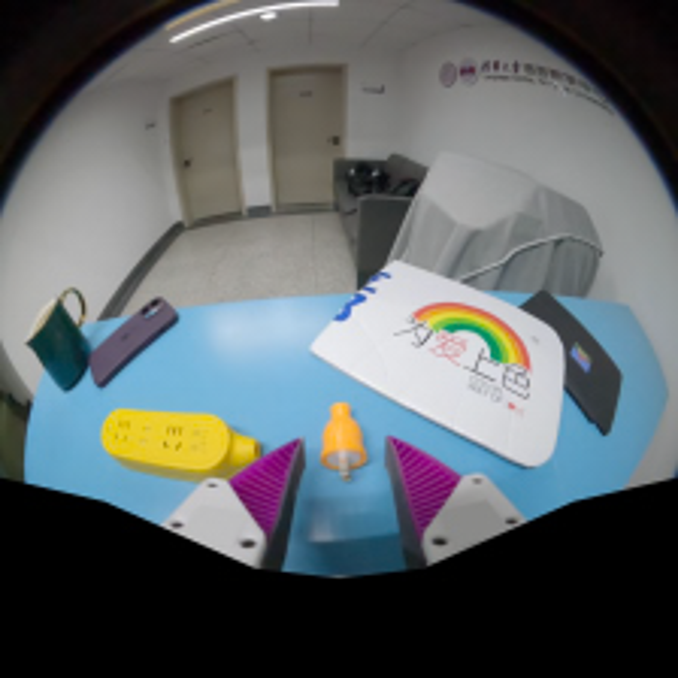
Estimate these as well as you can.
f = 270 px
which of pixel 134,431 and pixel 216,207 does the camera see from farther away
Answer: Pixel 216,207.
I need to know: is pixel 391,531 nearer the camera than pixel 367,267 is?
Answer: Yes.
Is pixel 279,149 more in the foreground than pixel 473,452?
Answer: No.
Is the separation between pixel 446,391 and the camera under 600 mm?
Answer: Yes.
